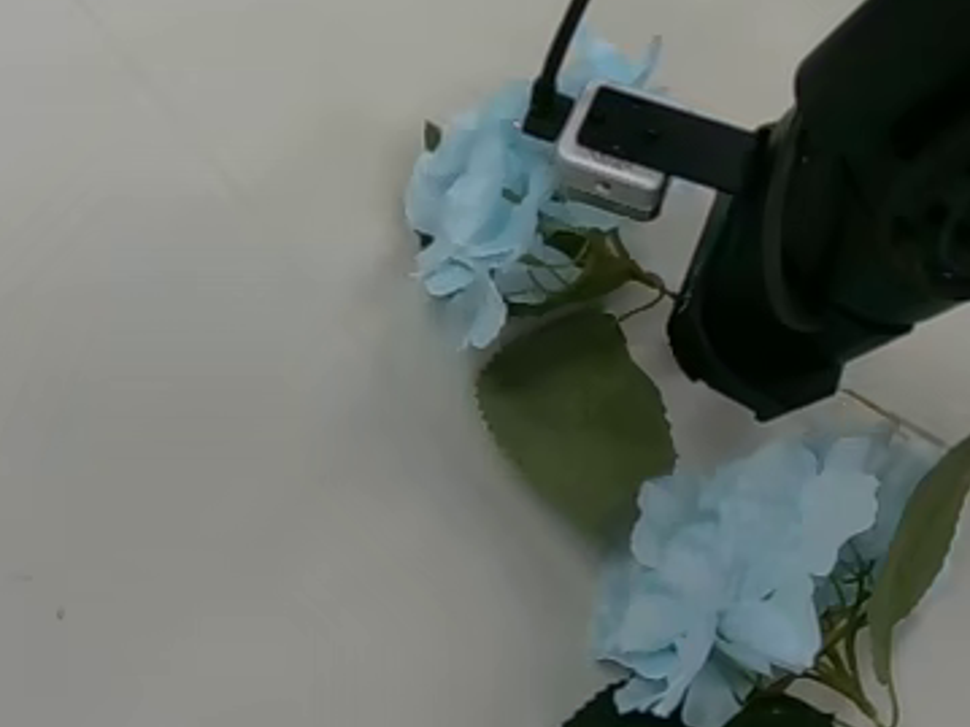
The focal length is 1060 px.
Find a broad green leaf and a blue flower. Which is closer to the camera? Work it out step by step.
Broad green leaf: pixel (574, 414), depth ~ 43.7 cm
Blue flower: pixel (720, 587), depth ~ 35.0 cm
Depths: 35.0 < 43.7
Answer: blue flower
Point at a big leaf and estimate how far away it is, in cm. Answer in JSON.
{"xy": [925, 533], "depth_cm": 38.7}
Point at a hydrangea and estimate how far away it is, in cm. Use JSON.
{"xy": [479, 209], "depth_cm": 39.9}
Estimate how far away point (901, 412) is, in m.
0.507
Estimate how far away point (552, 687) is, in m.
0.383
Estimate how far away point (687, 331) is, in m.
0.396
